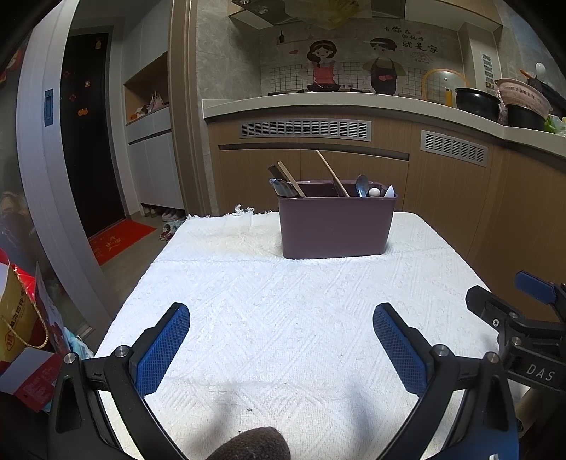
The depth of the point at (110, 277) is 1092 millimeters.
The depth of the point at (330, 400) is 155 millimeters.
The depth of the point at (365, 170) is 766 millimeters.
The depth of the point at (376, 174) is 754 millimeters.
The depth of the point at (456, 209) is 649 millimeters.
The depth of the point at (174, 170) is 1445 millimeters.
